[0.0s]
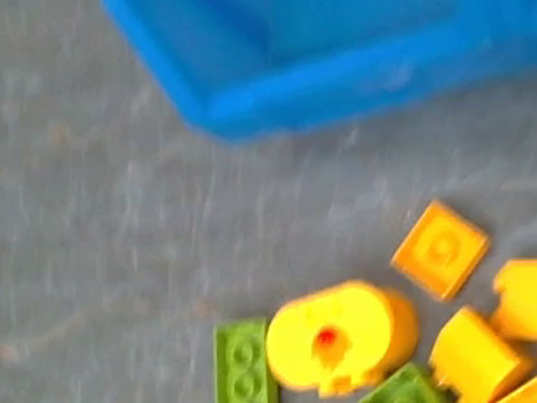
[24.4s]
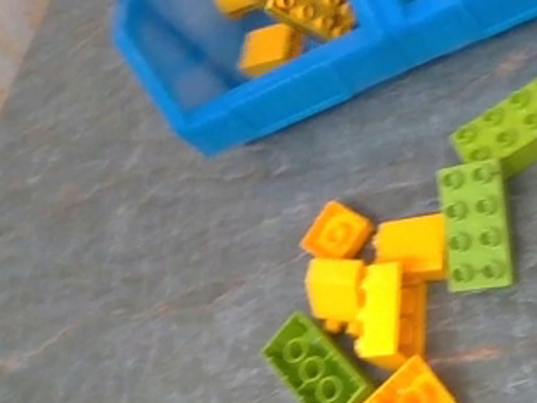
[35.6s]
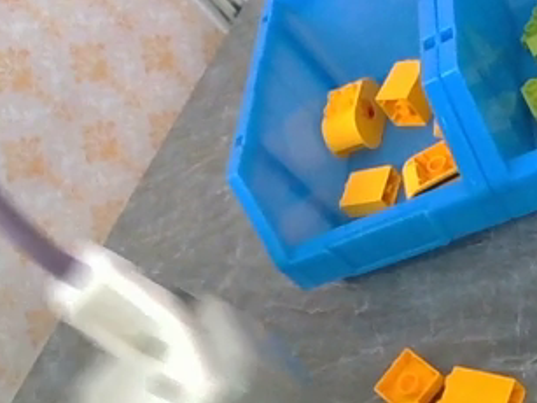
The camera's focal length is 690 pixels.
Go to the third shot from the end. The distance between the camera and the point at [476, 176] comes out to 30.8 centimetres.
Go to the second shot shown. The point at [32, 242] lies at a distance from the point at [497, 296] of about 41.5 centimetres.
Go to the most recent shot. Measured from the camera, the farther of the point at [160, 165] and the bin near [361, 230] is the point at [160, 165].
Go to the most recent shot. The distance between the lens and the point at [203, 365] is 17.0 centimetres.
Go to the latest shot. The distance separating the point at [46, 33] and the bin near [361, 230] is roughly 54.8 centimetres.
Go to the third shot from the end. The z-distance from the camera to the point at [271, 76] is 31.8 centimetres.
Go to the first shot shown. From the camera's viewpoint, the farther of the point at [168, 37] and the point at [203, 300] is the point at [203, 300].
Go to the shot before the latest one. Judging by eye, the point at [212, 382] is 41.5 centimetres from the camera.
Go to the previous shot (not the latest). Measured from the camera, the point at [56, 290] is 55.1 centimetres away.
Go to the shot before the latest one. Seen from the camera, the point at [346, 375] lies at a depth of 34.6 centimetres.
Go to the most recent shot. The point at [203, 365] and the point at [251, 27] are 72.7 centimetres apart.
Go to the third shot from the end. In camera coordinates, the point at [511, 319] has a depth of 26.5 centimetres.
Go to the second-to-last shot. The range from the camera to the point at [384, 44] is 38.1 centimetres.
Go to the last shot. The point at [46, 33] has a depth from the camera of 82.4 centimetres.
